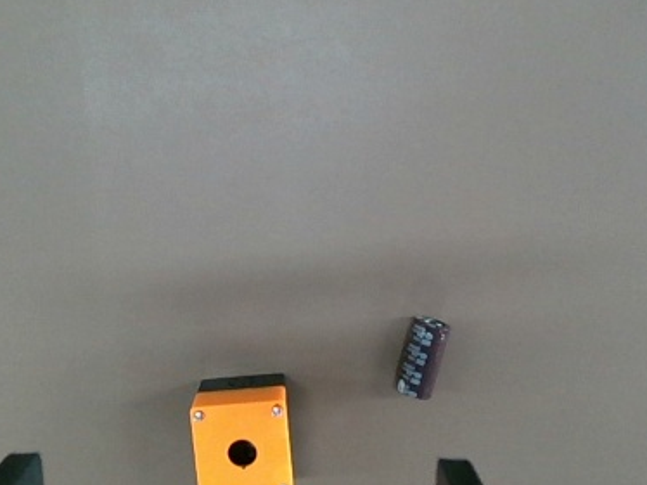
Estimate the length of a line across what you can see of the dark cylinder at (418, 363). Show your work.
Real span ≈ 6.6 cm
Edges: (410, 395), (432, 317)
Apparent span = √((432 - 410)² + (395 - 317)²) = 81 px
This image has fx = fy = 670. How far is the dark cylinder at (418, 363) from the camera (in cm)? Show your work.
Distance from the camera = focal length · real span / apparent span = 670 · 6.6 / 81 = 54.6 cm
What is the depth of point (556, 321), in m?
0.559
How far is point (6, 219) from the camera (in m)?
0.544
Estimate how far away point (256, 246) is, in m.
0.549
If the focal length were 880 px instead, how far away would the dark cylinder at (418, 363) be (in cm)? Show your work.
Distance from the camera = focal length · real span / apparent span = 880 · 6.6 / 81 = 71.7 cm
